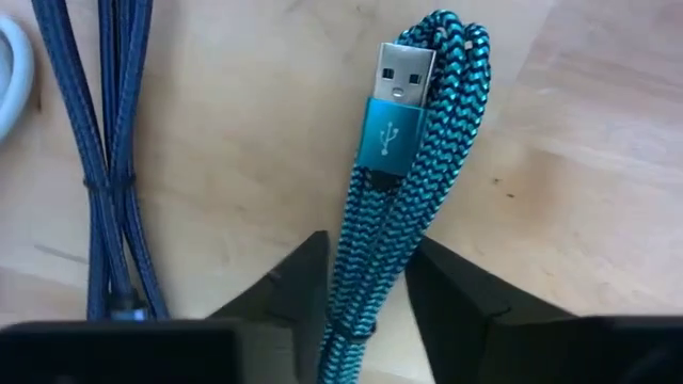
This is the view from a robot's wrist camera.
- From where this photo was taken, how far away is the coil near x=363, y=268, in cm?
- Its depth is about 8.6 centimeters.
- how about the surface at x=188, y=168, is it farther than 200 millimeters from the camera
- no
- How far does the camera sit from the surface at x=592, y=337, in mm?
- It's about 40 millimeters away.
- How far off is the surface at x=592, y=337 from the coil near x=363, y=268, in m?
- Roughly 0.052 meters in a straight line.
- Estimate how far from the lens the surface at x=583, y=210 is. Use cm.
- Somewhere near 9.8 centimeters.
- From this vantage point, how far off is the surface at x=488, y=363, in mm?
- That's 61 millimeters.
